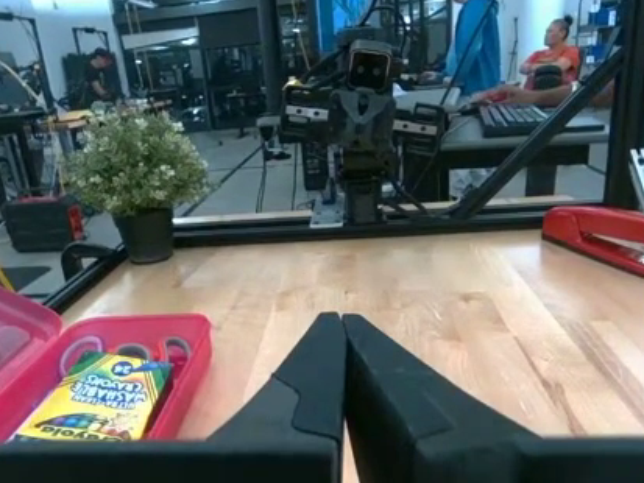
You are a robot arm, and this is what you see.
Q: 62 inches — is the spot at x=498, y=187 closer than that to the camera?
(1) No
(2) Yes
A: 2
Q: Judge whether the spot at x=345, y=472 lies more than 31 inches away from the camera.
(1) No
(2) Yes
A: 1
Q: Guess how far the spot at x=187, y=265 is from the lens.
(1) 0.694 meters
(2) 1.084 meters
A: 1
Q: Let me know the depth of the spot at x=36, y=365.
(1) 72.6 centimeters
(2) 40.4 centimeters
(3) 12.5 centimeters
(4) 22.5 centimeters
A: 2
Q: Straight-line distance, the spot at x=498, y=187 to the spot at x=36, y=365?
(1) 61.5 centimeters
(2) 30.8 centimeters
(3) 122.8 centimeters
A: 1
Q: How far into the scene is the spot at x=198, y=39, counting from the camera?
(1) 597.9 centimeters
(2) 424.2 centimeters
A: 2
